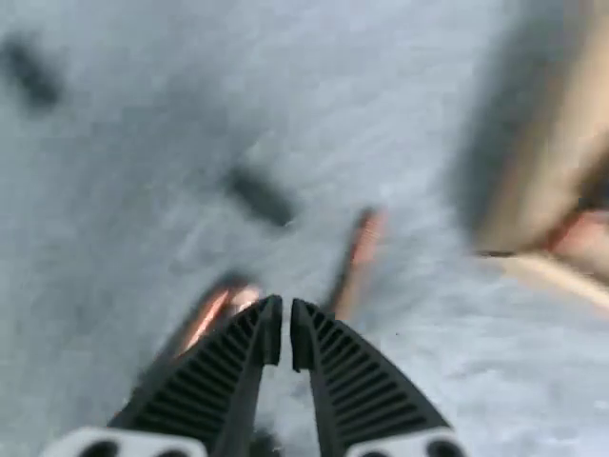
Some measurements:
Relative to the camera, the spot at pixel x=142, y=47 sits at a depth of 0.224 m.
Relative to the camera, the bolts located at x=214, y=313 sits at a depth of 0.211 m.
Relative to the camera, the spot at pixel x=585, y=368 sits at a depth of 0.208 m.
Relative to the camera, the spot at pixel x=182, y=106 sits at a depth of 0.221 m.
